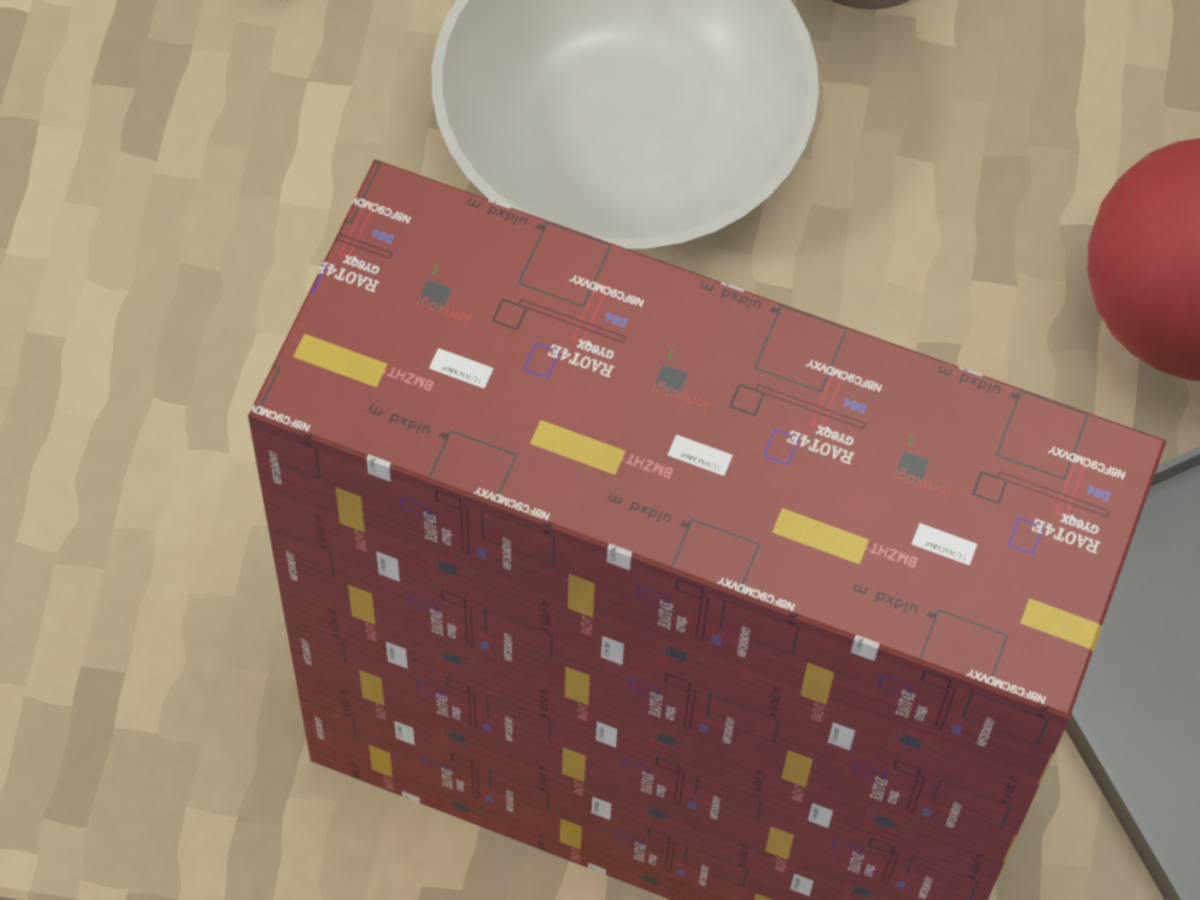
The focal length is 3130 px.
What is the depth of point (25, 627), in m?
0.83
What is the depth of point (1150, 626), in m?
0.84
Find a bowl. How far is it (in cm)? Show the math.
Location: (626, 109)
Opposite edges: (438, 124), (812, 124)
Size in the image = 812 - 438 = 374 px
Physical size ≈ 10.4 cm
Depth = focal length * physical size / size in the image = 3130 * 10.4 / 374 = 87.0 cm
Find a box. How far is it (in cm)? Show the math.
Location: (675, 561)
Opposite edges: (251, 432), (1067, 722)
Size in the image = sqrt((1067 - 251)^2 + (722 - 432)^2) = 866 px
Physical size ≈ 17.4 cm
Depth = focal length * physical size / size in the image = 3130 * 17.4 / 866 = 62.9 cm
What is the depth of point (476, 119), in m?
0.89
